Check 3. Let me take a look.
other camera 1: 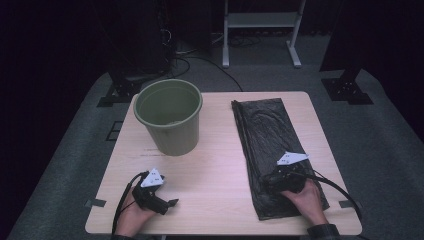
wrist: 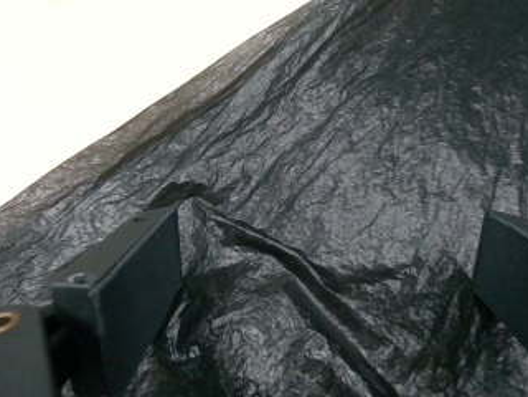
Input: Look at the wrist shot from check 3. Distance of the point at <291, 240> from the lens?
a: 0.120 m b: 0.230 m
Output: a
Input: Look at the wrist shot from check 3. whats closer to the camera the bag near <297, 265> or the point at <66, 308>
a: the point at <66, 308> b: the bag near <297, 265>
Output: a
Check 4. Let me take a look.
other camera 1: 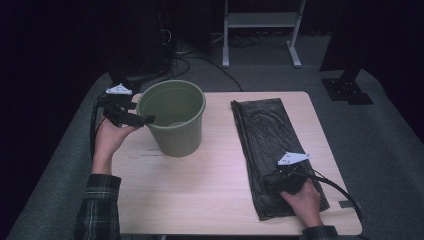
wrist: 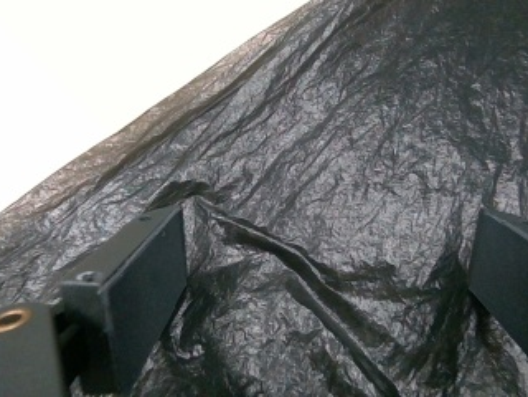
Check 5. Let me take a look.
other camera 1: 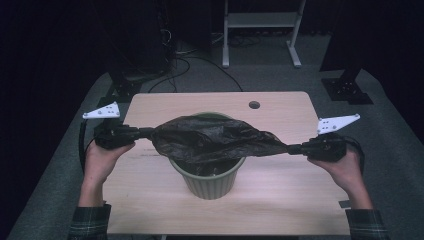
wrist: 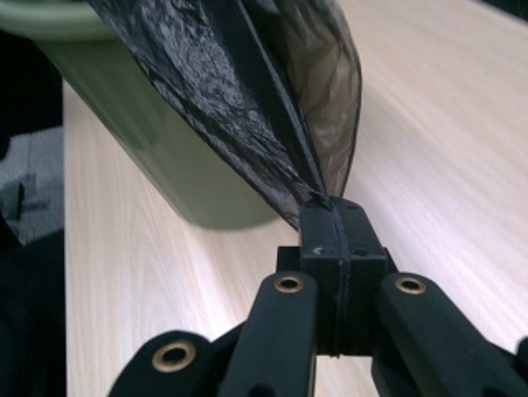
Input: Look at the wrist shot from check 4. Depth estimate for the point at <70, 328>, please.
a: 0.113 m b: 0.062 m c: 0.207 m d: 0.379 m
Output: b
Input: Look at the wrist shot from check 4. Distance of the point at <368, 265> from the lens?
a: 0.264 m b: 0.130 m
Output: b
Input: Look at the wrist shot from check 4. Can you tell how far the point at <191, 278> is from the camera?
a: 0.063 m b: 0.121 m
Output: b
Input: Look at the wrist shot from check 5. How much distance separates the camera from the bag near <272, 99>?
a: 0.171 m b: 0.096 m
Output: b
